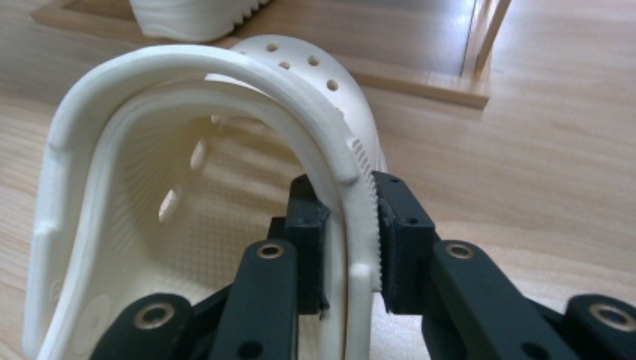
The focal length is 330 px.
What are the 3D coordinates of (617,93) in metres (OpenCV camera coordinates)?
(0.222, -0.064, 0.241)

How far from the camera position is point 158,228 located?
16.4 cm

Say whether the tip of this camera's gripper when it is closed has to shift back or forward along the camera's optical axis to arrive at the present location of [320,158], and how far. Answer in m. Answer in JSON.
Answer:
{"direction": "back", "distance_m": 0.028}

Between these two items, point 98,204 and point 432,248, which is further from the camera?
point 98,204

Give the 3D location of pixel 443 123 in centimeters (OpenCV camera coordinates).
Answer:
(9.0, -4.0, 23.2)

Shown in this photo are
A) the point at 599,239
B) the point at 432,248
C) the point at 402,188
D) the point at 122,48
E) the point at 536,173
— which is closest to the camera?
the point at 432,248

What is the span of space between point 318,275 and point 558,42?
0.326 meters

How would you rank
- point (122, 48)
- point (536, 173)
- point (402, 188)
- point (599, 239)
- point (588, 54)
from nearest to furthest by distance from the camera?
point (402, 188) < point (599, 239) < point (536, 173) < point (588, 54) < point (122, 48)

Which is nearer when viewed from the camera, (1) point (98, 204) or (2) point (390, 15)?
(1) point (98, 204)

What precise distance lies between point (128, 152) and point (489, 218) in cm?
18.2

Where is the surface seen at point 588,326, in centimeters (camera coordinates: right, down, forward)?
(4.4, 2.4, 5.3)

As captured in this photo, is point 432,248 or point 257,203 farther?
point 257,203

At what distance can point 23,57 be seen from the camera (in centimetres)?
31.5

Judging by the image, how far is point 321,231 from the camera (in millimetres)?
78

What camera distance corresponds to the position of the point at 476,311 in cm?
5.4

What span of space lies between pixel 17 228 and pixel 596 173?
14.07 inches

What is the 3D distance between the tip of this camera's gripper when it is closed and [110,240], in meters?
0.082

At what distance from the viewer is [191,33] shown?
0.898ft

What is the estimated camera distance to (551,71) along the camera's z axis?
0.854 feet

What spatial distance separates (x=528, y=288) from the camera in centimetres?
16.1

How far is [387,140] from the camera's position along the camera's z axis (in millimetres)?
225

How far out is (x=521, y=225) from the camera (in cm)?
18.2

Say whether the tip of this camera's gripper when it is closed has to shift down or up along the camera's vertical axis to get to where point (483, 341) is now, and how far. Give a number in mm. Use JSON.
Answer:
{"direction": "down", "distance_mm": 18}

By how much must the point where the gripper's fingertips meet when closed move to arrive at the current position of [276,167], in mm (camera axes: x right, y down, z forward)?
(-35, -15, 98)

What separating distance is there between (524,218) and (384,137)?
9.7cm

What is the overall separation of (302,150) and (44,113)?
28.4cm

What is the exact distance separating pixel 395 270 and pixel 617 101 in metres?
0.268
